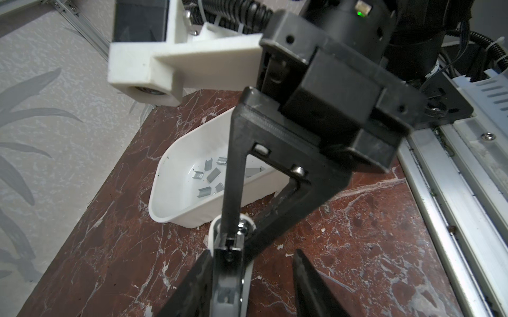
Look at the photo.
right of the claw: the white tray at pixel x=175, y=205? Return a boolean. False
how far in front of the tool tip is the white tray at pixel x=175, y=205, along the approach 18.2cm.
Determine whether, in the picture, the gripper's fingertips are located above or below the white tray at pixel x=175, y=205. Below.
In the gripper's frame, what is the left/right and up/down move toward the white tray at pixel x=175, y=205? Left: 13.2cm and down: 12.0cm.
